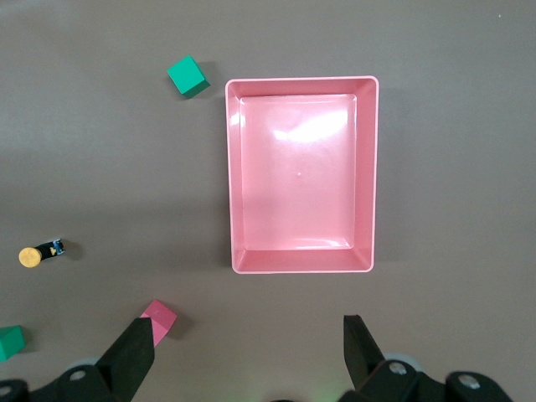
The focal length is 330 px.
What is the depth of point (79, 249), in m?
0.667
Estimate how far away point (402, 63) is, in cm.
58.6
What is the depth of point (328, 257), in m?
0.611
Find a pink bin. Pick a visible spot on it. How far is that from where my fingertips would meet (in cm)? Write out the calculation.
Where the fingertips would meet: at (248, 320), depth ≈ 16.4 cm
Pink bin: at (301, 81), depth ≈ 51.7 cm
Forward = object depth − fingertip depth = 51.7 − 16.4 = 35.3 cm
Right of the fingertips ≈ 6.2 cm
Down from the fingertips ≈ -25.3 cm
Straight-line distance = √(forward² + right² + down²) = √(35.3² + 6.2² + (-25.3)²) = 43.9 cm
